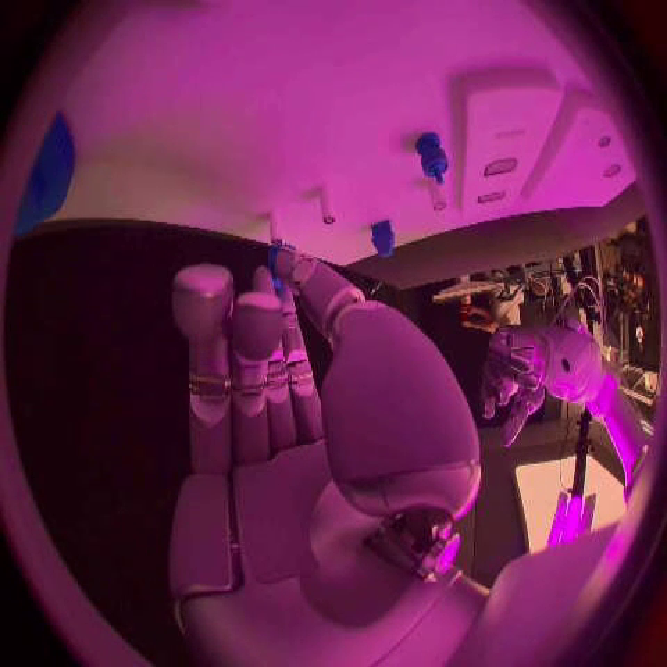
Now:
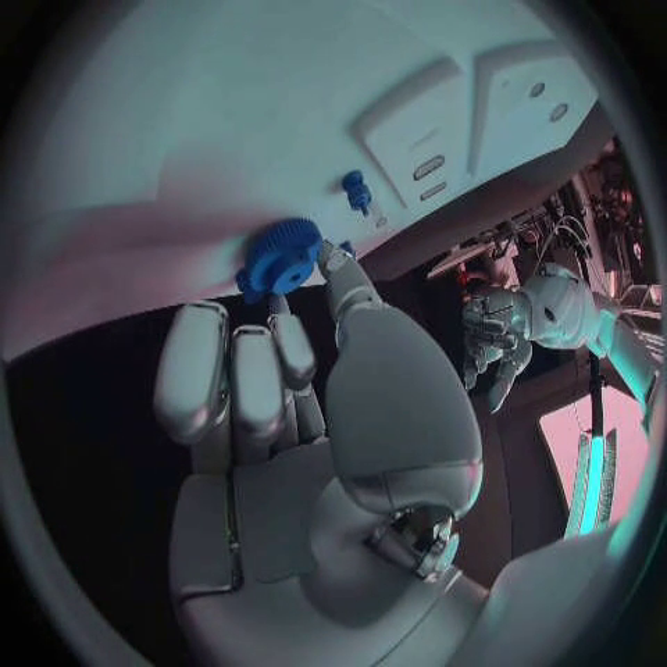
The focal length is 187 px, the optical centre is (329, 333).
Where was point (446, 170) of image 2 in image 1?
[512, 179]
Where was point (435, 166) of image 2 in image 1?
[507, 168]
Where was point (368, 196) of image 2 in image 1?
[445, 164]
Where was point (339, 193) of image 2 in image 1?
[411, 153]
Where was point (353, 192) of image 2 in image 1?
[431, 154]
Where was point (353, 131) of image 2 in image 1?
[453, 88]
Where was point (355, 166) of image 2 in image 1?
[437, 128]
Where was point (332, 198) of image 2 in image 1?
[401, 156]
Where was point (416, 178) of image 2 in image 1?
[485, 173]
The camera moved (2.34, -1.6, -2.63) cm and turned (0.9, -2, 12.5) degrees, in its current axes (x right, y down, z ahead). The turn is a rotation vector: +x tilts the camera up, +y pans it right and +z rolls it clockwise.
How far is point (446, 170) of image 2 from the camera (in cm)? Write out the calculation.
In image 1: (512, 179)
Lens distortion: too large to triangulate
Depth ≈ 10.1 cm
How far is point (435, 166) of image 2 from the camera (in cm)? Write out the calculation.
In image 1: (507, 168)
Lens distortion: too large to triangulate
Depth ≈ 9.3 cm
